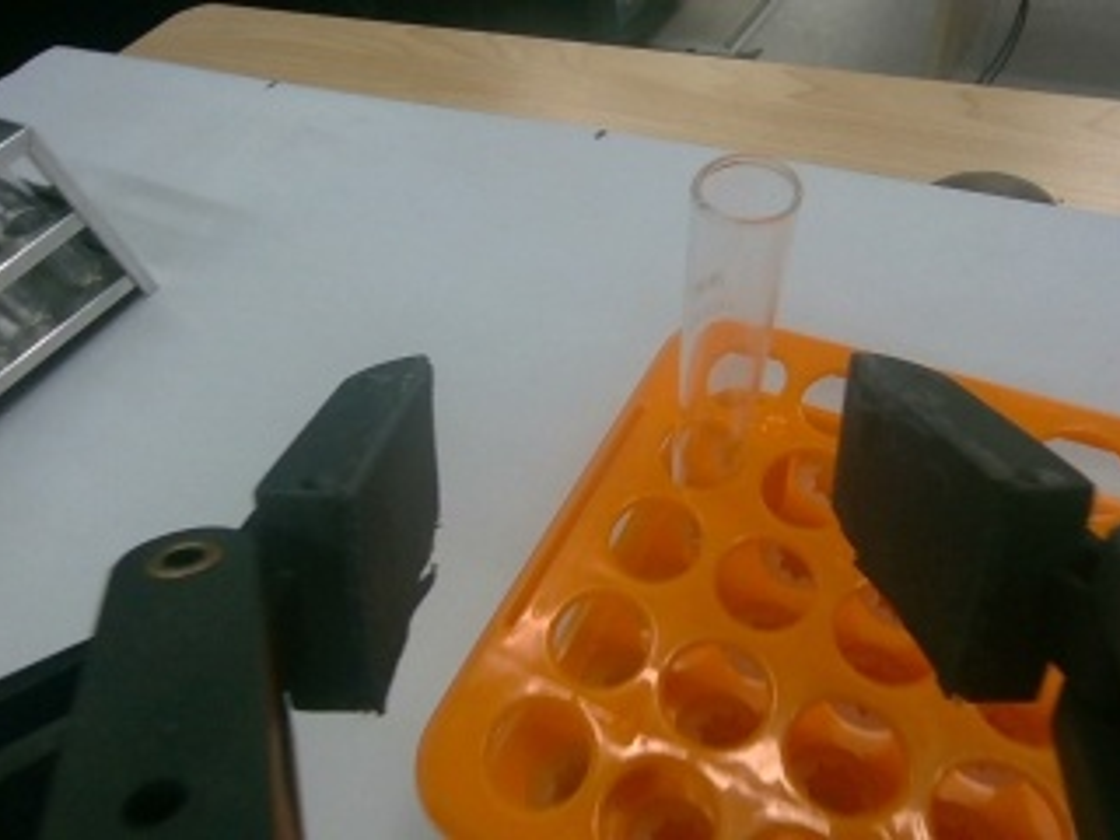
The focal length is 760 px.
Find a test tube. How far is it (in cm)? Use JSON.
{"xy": [747, 187], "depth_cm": 10.7}
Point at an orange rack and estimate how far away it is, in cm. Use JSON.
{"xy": [694, 698], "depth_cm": 13.2}
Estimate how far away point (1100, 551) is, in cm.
7.0
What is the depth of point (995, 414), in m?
0.083
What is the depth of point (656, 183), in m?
0.291
